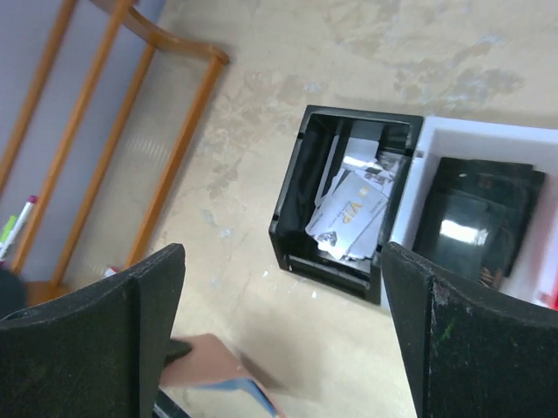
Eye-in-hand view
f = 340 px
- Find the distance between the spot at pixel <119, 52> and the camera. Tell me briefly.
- The camera is separated from the spot at pixel <119, 52> by 567 mm.
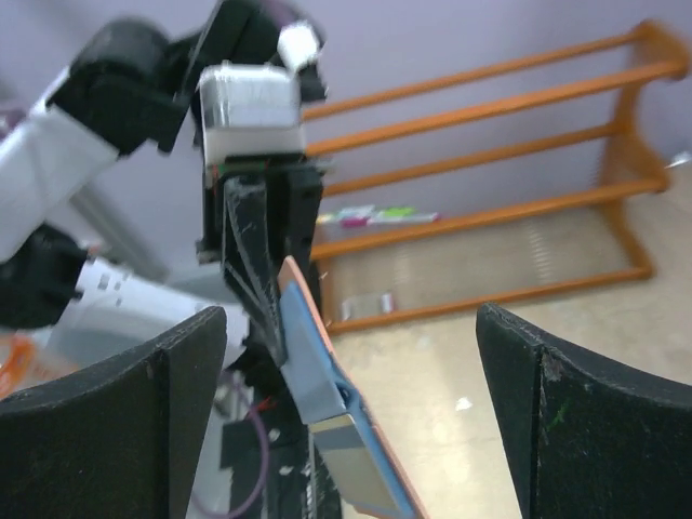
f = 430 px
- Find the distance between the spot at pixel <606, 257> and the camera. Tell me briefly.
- The camera is separated from the spot at pixel <606, 257> by 659 mm.
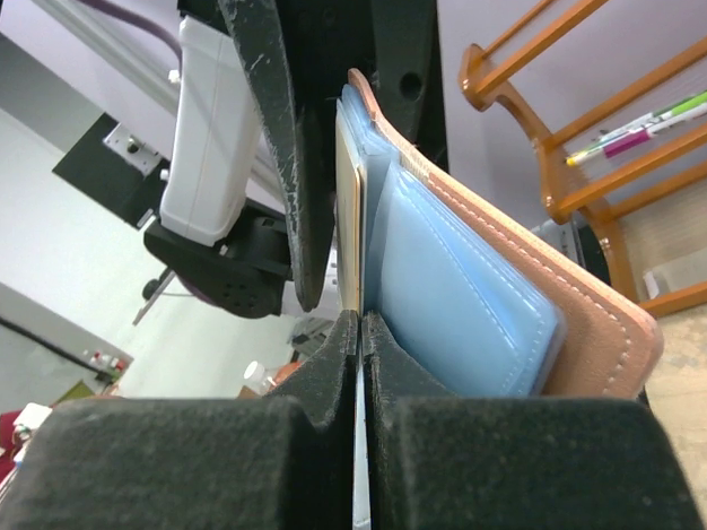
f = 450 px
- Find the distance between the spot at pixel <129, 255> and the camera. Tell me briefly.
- The camera is separated from the spot at pixel <129, 255> by 2575 mm.
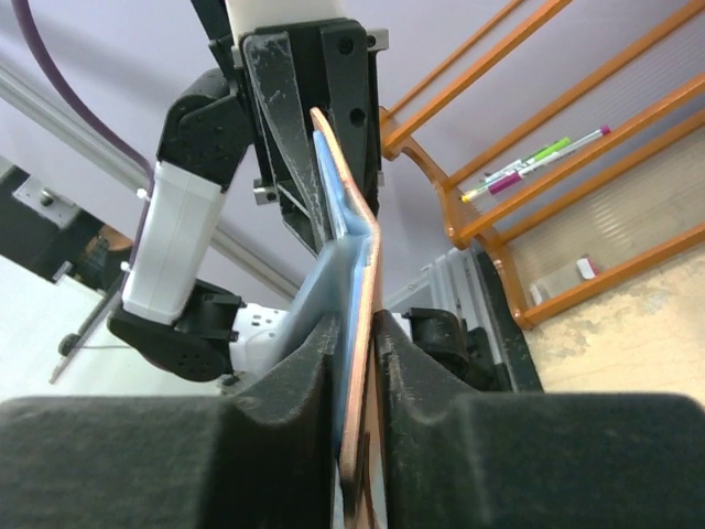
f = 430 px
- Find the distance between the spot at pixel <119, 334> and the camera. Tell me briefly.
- The camera is separated from the spot at pixel <119, 334> by 426 mm.
